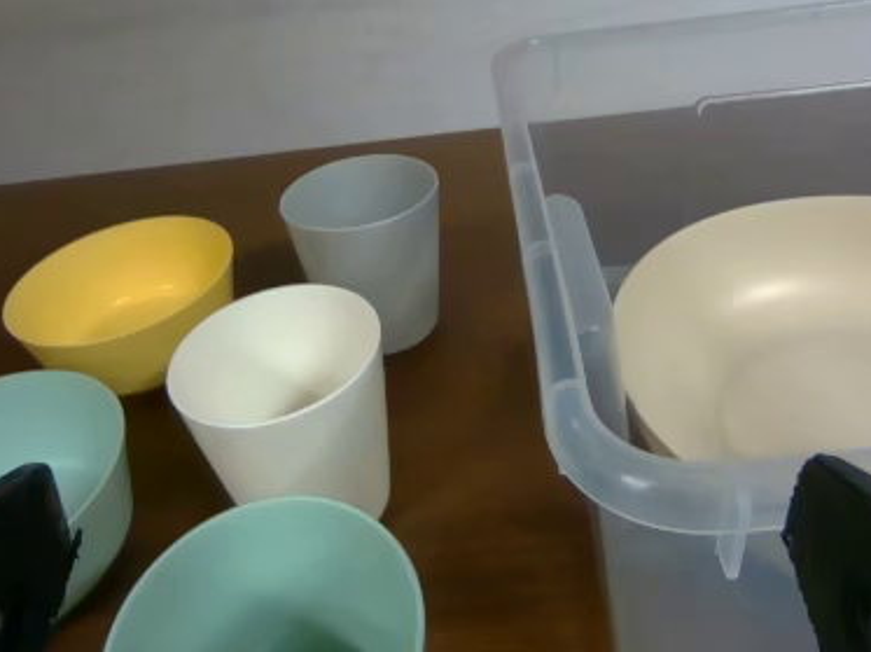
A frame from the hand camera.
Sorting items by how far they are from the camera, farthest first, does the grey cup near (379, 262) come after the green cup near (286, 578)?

no

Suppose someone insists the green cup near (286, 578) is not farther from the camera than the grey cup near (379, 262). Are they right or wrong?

right

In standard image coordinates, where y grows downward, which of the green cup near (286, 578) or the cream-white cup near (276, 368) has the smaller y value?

the cream-white cup

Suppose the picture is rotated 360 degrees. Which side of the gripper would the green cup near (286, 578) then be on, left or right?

left

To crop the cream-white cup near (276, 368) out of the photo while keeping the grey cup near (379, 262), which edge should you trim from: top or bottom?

bottom

